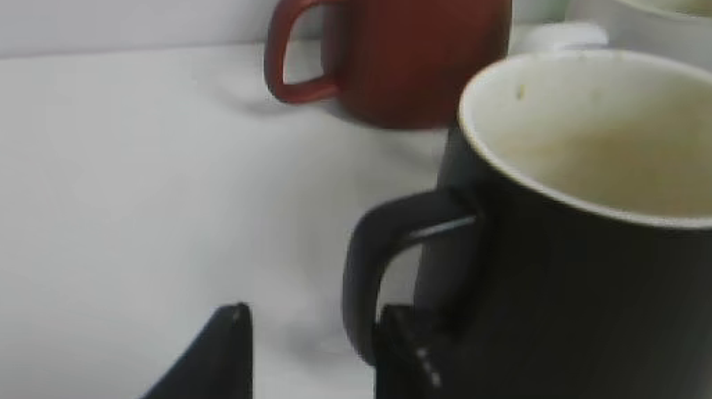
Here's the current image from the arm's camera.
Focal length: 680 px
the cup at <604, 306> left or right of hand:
Right.
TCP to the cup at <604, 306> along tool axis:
0.03 meters.
